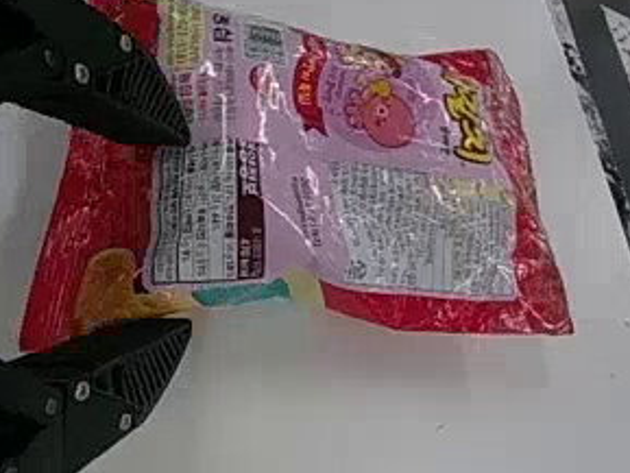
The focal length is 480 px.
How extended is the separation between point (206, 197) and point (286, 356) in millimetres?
87

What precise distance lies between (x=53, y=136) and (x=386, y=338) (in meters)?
0.187

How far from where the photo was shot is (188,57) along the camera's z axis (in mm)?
201

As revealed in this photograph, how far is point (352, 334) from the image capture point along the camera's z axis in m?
0.240

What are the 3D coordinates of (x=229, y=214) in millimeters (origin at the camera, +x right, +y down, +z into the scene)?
(-32, -8, 182)

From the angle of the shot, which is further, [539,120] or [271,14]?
[539,120]

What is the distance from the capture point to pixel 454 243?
0.737 feet

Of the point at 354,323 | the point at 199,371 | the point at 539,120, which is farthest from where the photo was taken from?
the point at 539,120

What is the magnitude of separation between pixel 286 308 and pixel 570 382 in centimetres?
18.9

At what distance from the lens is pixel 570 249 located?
0.331 meters

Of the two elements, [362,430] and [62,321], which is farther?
[362,430]

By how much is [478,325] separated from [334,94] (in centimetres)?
13.1

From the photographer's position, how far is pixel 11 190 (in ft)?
0.678

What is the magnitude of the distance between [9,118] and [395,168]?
6.89 inches

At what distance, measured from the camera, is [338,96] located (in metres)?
0.222

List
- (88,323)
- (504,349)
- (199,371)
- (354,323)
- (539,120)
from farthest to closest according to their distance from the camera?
(539,120) > (504,349) > (354,323) > (199,371) > (88,323)

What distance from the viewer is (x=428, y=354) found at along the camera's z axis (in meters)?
0.254

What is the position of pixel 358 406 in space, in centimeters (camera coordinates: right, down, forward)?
(2.1, 8.2, 22.8)

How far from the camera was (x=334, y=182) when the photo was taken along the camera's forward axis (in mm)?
209

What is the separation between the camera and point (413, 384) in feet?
0.799

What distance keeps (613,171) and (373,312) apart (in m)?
1.958

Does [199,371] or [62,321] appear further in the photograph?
[199,371]

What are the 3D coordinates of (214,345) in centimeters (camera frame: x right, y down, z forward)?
(-4.4, 4.8, 21.3)
